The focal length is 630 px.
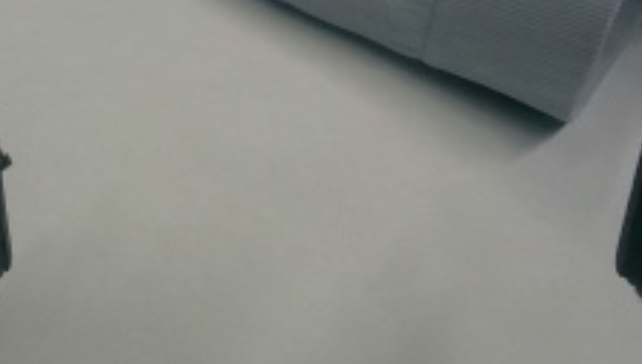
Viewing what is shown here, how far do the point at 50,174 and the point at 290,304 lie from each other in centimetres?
8.1

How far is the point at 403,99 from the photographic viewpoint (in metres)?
0.234

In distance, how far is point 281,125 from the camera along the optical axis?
0.701ft

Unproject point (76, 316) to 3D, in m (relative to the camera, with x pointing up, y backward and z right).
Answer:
(-0.034, -0.157, -0.062)

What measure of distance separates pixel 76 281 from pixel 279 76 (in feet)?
0.348

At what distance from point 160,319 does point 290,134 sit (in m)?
0.079

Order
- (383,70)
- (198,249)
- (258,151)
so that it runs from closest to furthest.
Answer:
1. (198,249)
2. (258,151)
3. (383,70)

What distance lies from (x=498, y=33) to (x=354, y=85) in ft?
0.175

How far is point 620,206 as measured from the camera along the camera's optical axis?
0.723ft

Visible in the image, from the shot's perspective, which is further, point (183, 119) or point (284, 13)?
point (284, 13)

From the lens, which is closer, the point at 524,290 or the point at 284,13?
the point at 524,290

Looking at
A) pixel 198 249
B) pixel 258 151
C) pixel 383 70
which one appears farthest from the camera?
pixel 383 70

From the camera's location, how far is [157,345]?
0.513 feet

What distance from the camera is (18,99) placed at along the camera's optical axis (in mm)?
198

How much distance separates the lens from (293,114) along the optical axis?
21.9cm

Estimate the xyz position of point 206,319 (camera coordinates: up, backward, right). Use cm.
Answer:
(-3.5, -16.4, -3.0)

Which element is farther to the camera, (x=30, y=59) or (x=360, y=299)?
(x=30, y=59)

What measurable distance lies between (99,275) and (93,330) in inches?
0.62

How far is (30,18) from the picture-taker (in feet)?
0.734

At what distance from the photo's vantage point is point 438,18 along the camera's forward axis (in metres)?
0.223

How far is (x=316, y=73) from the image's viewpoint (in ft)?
0.770

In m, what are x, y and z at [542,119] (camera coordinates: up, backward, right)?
(0.024, -0.242, 0.081)

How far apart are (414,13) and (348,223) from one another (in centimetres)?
8.4
